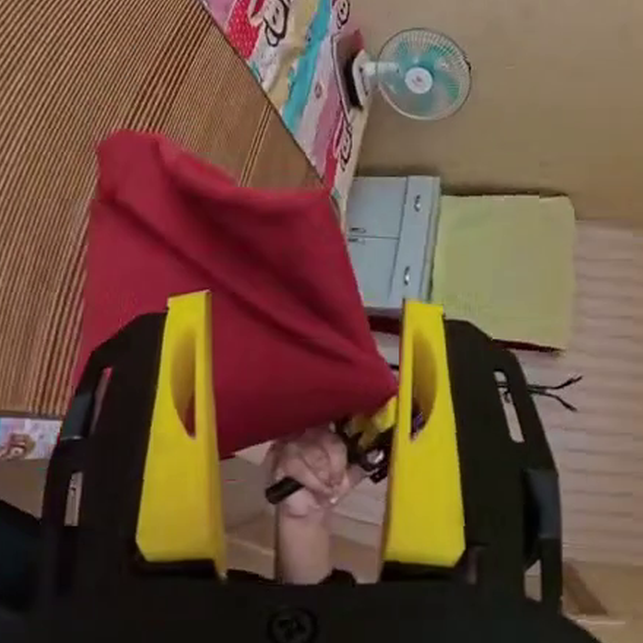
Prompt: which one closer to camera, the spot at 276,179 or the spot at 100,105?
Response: the spot at 100,105

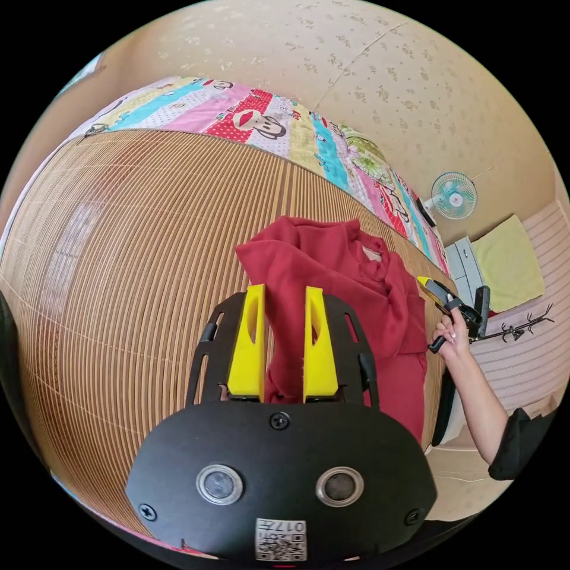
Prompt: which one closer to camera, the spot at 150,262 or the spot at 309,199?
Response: the spot at 150,262

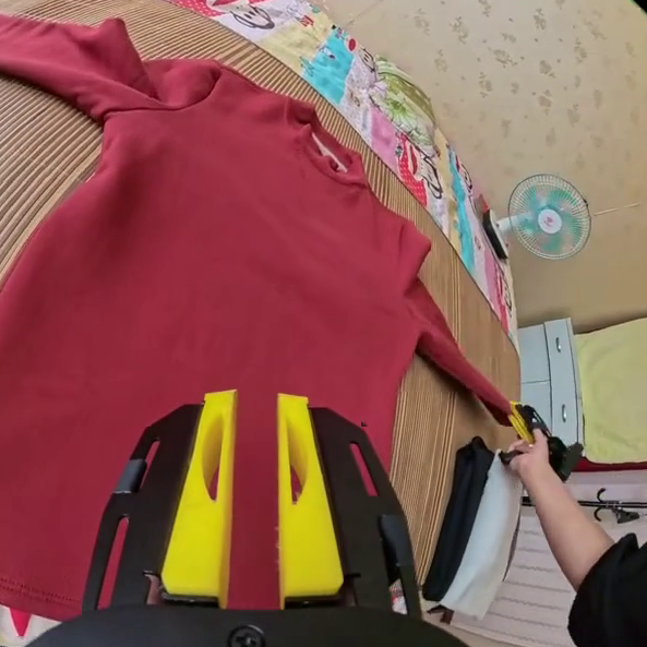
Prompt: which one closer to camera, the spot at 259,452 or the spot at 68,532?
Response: the spot at 68,532

